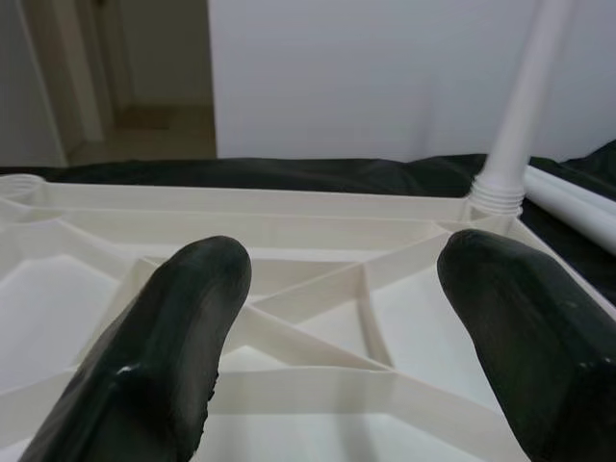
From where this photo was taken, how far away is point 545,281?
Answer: 6.7 cm
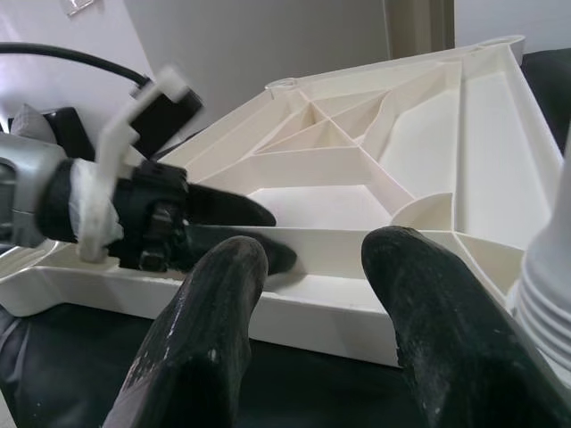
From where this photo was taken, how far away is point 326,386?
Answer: 16.1 cm
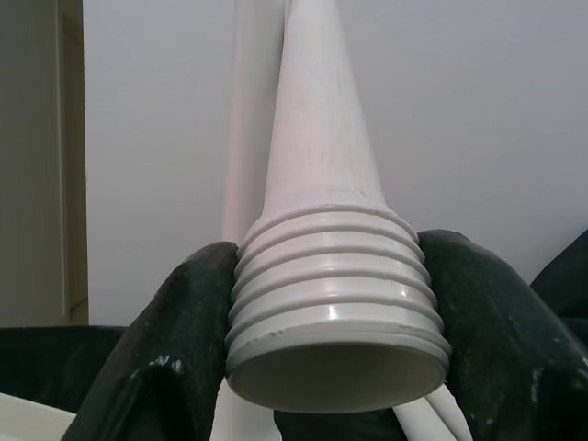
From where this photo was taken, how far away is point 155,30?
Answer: 48.0 cm
